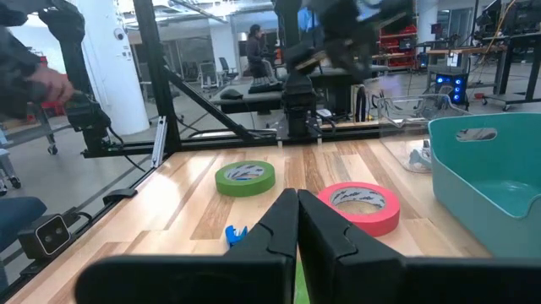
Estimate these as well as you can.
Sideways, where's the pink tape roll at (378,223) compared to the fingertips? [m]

0.130 m to the right

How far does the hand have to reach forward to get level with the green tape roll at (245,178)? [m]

0.379 m

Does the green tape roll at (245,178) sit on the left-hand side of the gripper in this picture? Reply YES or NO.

YES

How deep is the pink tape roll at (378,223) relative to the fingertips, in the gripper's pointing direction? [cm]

20.9 cm

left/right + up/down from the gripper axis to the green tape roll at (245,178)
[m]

0.061 m to the left / 0.175 m down

